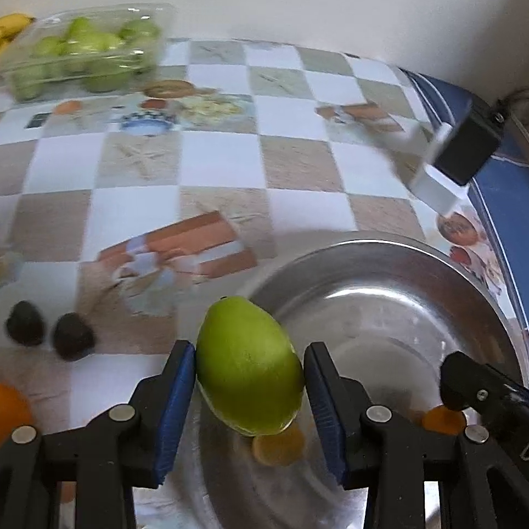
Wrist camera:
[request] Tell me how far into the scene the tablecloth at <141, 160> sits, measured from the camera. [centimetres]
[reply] 24.9 centimetres
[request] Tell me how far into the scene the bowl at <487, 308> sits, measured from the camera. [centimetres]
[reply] 19.5 centimetres
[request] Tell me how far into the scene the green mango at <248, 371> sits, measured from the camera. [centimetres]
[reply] 10.3 centimetres
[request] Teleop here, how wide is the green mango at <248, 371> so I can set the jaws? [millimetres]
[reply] 36 millimetres
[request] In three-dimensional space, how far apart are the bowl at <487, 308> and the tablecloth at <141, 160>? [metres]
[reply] 0.285 metres
